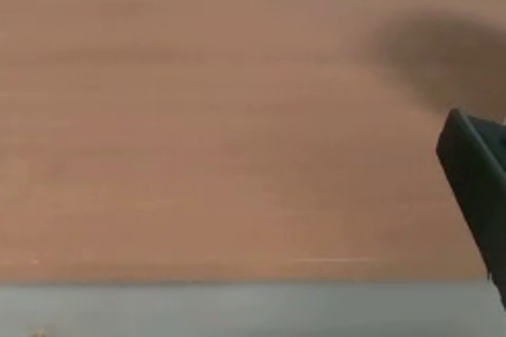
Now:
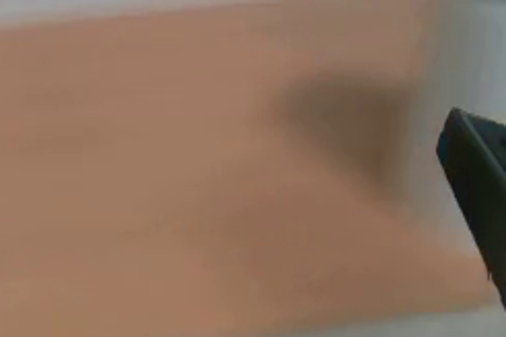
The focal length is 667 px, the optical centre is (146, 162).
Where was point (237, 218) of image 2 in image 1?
[318, 154]
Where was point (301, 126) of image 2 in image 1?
[399, 65]
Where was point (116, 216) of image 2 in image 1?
[185, 137]
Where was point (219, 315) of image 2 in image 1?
[287, 252]
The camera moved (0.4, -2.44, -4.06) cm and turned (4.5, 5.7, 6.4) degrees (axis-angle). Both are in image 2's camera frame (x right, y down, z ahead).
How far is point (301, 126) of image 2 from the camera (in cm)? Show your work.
Match in image 1: (399, 65)
Lens distortion: small
With the camera's turn undone = (399, 65) rotated by (-4.5, -5.7, -6.4) degrees = (315, 97)
Disparity in y = 97 - 126 = -29 px
Pixels from centre = 97 - 162 = -65 px
Depth = (focal length * move down - pixels from centre * move ahead) / disparity = (667 * (-2.44) - (-65) * (-4.06)) / (-29) = (-1627.48 - 263.9) / (-29) = -1891.38 / (-29) = 65.2 cm
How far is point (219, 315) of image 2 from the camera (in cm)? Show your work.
Match in image 1: (287, 252)
Lens distortion: small
With the camera's turn undone = (287, 252) rotated by (-4.5, -5.7, -6.4) degrees = (232, 291)
Disparity in y = 291 - 315 = -24 px
Pixels from centre = 291 - 162 = 129 px
Depth = (focal length * move down - pixels from centre * move ahead) / disparity = (667 * (-2.44) - 129 * (-4.06)) / (-24) = (-1627.48 - (-523.74)) / (-24) = -1103.74 / (-24) = 46.0 cm
